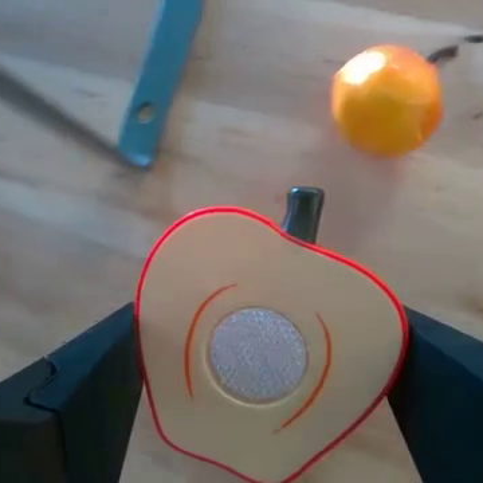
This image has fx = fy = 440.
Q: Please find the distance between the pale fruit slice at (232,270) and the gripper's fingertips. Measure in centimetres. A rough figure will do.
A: 3 cm.
